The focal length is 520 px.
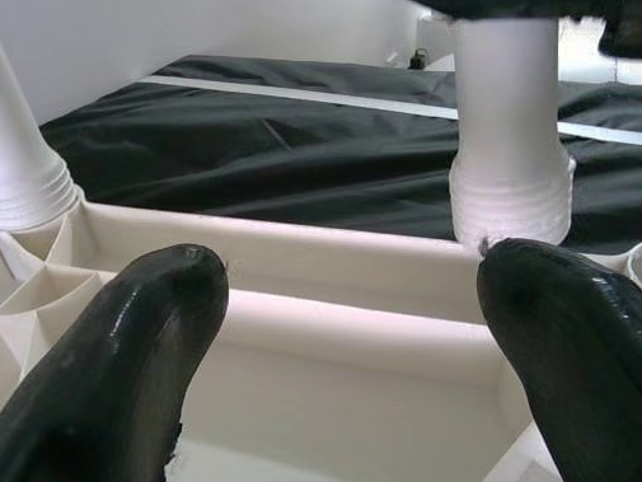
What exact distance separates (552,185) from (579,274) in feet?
0.49

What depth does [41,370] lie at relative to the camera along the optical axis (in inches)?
2.35

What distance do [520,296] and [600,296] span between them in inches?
0.68

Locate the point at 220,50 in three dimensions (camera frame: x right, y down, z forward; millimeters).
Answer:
(-161, -305, 820)

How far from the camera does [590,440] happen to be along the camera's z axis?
0.228ft

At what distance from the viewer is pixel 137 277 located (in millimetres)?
74

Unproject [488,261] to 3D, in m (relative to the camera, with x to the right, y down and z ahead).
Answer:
(0.031, 0.004, 0.096)

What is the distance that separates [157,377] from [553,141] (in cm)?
18.7

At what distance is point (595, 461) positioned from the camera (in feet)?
0.23

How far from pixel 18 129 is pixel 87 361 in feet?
0.69

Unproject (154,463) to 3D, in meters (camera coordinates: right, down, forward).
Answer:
(-0.023, 0.031, 0.071)

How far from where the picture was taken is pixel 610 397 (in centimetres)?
6.5

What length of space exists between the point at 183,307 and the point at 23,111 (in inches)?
8.04

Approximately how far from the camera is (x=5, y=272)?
0.858 feet

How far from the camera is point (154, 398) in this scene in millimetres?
68

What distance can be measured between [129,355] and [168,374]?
0.037ft

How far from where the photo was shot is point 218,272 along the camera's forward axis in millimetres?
92

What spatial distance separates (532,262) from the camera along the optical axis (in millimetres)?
85
